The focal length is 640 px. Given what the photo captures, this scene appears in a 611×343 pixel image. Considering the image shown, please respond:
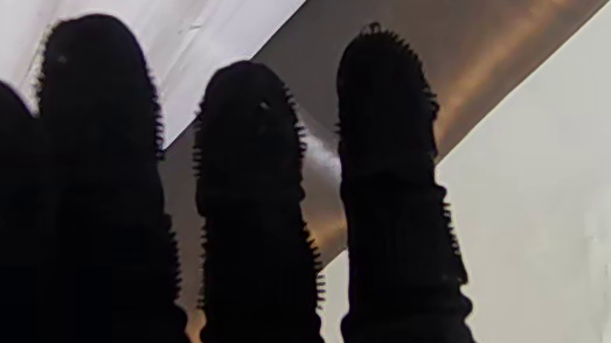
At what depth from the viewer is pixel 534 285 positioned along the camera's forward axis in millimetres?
548

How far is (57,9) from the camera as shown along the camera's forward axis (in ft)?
0.75

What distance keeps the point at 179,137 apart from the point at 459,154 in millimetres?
247

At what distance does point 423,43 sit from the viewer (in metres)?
0.55

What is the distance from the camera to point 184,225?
1.910ft

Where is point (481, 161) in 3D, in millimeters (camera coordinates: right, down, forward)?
(147, -10, 551)

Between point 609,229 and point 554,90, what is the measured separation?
121 millimetres

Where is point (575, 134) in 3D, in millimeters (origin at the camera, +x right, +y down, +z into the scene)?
(221, -32, 544)

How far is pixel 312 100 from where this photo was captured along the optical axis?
1.850 ft

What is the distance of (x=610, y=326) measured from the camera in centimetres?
54.2

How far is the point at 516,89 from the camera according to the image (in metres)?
0.55

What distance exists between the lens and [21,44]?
226 millimetres

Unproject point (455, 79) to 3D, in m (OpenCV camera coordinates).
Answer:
(0.126, -0.079, 0.550)

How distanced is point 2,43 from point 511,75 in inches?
17.07

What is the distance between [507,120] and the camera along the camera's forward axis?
54.9 centimetres
